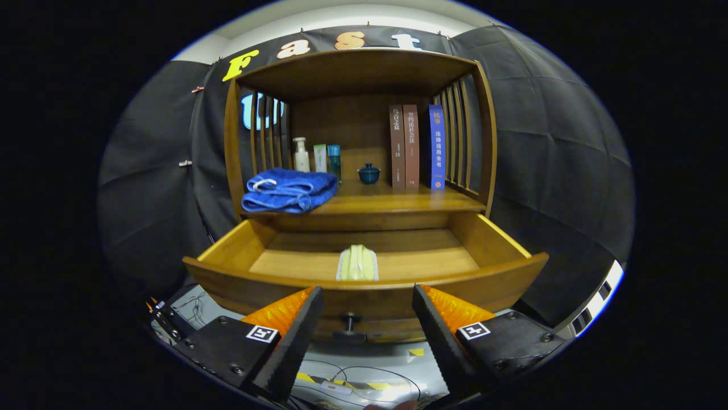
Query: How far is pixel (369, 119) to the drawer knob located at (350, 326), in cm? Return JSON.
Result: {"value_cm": 66.3}
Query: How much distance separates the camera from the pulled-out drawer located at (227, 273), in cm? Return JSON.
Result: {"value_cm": 17.1}
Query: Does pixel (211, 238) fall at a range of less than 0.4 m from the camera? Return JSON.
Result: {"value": false}
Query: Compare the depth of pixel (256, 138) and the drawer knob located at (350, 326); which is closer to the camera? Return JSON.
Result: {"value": "drawer knob located at (350, 326)"}
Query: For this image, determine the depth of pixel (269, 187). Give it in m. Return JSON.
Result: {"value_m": 0.358}
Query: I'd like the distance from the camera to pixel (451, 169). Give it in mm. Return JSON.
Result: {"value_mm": 487}
